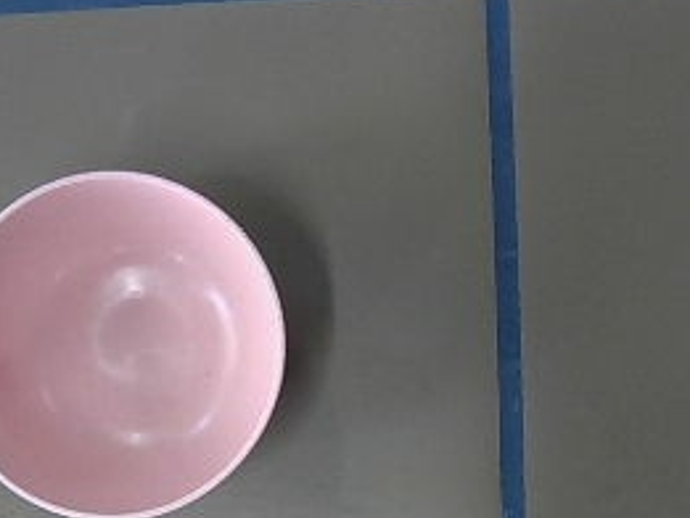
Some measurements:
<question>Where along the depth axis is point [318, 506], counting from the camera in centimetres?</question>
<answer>I'd say 50.7 cm.</answer>
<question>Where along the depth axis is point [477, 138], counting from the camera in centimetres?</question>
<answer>I'd say 51.9 cm.</answer>
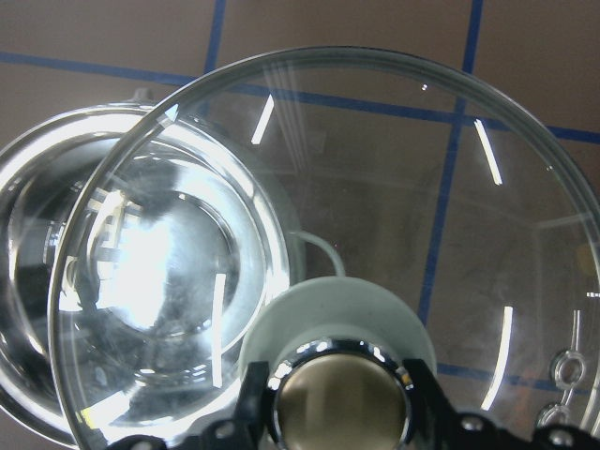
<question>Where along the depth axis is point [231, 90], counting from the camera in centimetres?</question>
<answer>I'd say 19.2 cm.</answer>
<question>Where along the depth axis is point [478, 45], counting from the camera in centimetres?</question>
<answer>I'd say 40.7 cm.</answer>
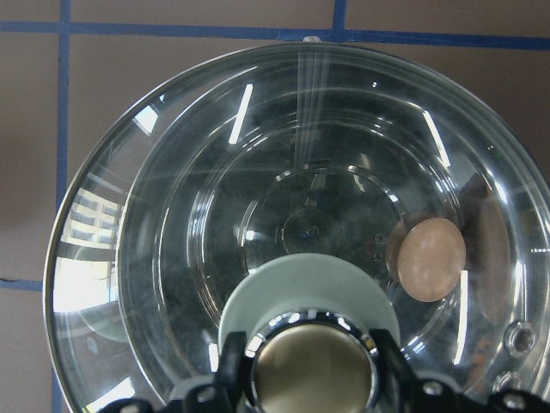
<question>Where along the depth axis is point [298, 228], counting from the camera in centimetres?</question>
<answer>I'd say 28.5 cm.</answer>
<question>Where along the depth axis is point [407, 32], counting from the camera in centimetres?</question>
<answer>I'd say 32.9 cm.</answer>
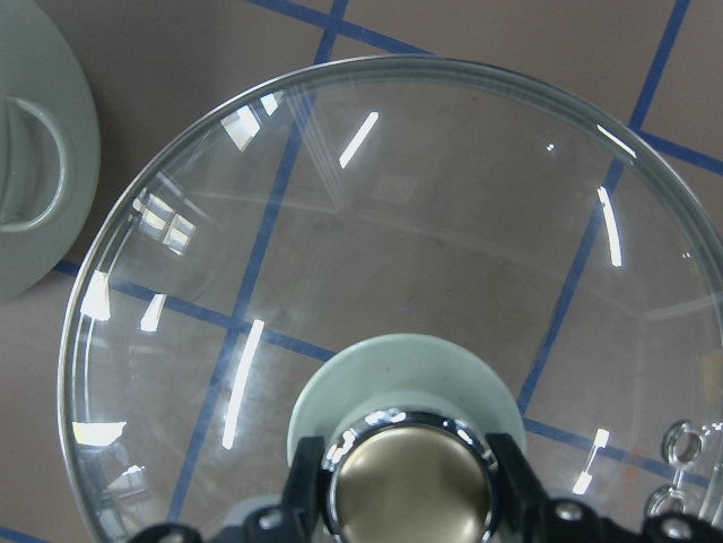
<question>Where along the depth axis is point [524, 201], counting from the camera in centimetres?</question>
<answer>I'd say 34.4 cm.</answer>
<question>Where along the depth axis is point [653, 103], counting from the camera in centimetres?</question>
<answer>I'd say 38.9 cm.</answer>
